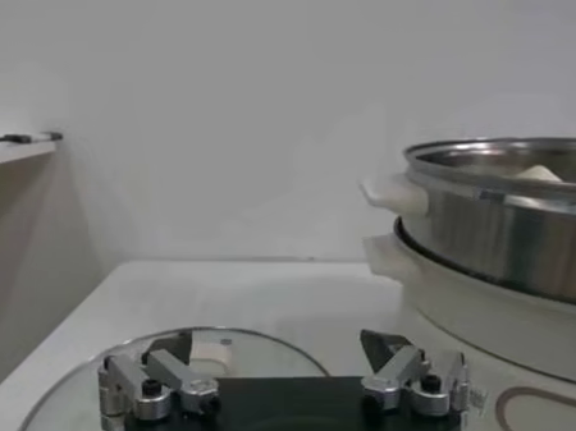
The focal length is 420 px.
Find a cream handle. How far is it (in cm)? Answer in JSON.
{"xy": [393, 193], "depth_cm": 34.0}
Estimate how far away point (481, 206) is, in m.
0.28
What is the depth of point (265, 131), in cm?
65.9
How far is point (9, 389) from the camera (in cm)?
42.1
